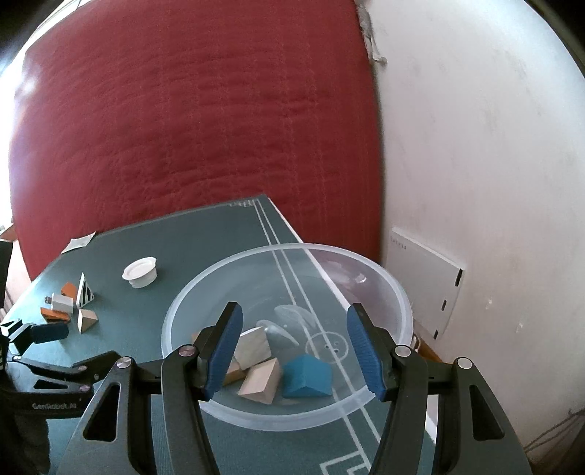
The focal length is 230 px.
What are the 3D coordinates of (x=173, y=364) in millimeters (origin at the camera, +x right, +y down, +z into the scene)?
(-43, 41, 63)

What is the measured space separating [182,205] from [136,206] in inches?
6.77

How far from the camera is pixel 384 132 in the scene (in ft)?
2.537

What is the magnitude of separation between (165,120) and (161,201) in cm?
27.0

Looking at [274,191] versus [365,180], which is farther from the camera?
[365,180]

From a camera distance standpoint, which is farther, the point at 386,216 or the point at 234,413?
the point at 386,216

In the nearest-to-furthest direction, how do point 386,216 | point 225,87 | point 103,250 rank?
point 103,250 < point 225,87 < point 386,216

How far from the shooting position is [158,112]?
0.527 metres

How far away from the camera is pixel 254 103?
611mm

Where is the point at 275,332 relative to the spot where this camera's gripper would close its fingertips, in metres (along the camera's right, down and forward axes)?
(-0.020, 0.046, 0.076)

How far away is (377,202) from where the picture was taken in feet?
2.864

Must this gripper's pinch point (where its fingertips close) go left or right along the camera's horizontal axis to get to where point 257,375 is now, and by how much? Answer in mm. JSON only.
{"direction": "left", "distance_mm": 29}

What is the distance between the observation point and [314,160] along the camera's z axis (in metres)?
0.741

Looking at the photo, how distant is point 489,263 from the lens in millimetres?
452

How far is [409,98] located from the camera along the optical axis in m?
0.579

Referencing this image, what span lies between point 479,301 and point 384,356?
67.4 cm

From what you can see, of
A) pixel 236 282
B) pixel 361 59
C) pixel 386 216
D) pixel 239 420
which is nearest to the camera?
pixel 239 420

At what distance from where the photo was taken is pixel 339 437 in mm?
110

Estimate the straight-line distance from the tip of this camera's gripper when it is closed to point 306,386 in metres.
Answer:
0.059

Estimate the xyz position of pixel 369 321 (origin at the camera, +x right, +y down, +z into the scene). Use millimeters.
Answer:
(33, 34, 95)

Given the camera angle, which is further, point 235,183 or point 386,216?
point 386,216

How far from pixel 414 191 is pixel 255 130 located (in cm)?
57.9

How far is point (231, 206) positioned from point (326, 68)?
1.959 ft

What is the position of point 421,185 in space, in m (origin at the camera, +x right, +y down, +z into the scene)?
(0.429, -0.209, 0.669)

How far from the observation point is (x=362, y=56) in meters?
0.623

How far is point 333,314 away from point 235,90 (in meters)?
0.705

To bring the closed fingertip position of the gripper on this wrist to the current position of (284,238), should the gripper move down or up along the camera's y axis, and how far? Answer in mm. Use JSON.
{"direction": "up", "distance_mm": 49}
